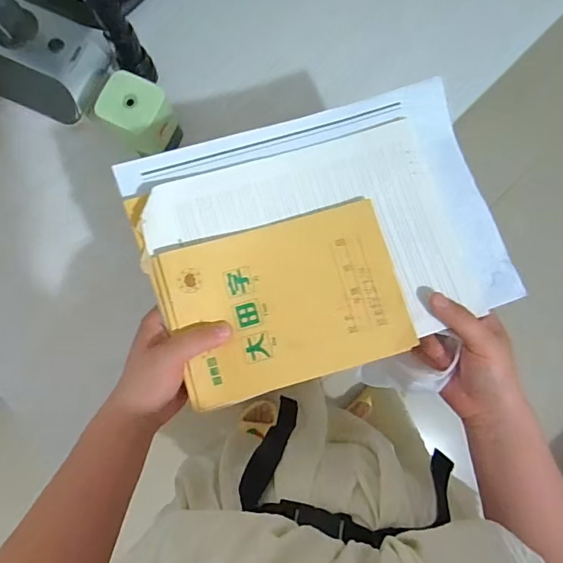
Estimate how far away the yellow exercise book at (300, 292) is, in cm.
37.8
